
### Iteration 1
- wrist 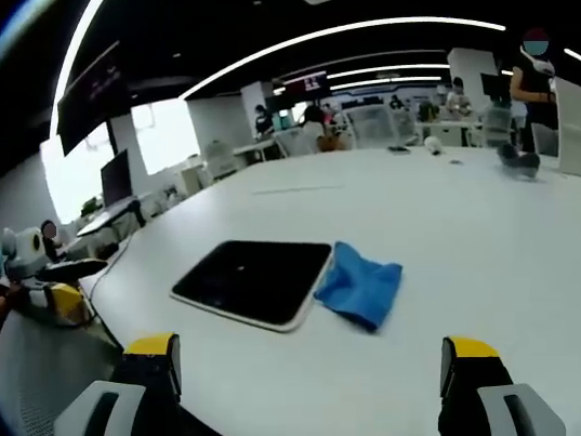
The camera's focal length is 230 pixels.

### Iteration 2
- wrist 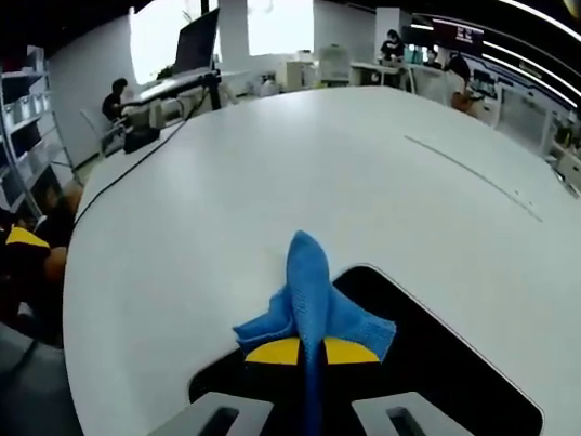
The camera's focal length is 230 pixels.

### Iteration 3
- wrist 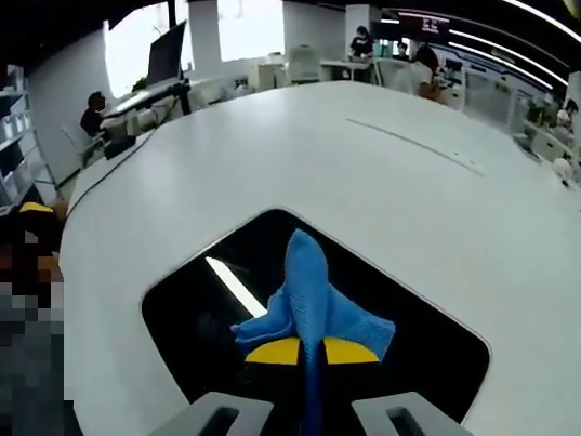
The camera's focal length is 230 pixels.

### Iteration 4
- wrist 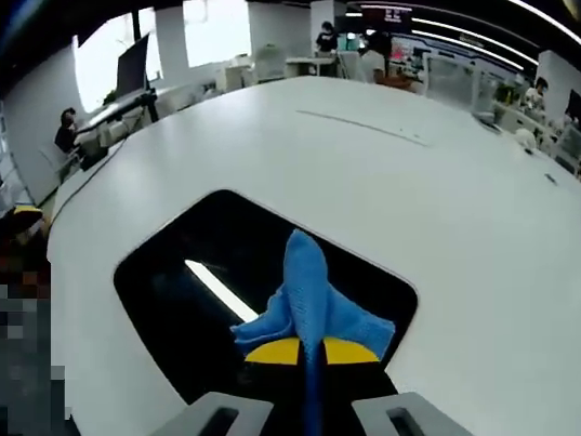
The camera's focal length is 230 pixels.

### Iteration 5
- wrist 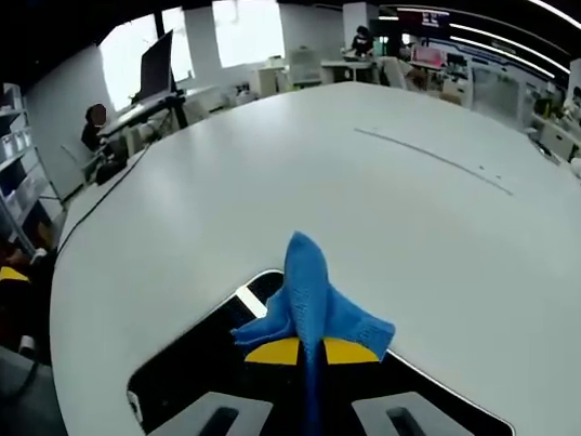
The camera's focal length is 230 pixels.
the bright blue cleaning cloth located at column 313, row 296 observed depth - 110 millimetres.
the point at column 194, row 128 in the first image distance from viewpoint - 5345 millimetres.
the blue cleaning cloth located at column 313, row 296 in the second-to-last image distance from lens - 108 millimetres.
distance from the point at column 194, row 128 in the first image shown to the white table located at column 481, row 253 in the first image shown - 6327 millimetres.
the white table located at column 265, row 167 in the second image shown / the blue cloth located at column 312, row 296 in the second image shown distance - 211 millimetres.
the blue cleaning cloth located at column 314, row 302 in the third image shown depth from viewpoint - 107 millimetres.
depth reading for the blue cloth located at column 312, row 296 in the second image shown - 109 millimetres.
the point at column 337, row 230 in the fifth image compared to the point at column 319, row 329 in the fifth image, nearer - The point at column 319, row 329 in the fifth image.
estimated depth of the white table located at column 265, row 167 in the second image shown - 288 millimetres.
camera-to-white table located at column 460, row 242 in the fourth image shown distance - 172 millimetres.
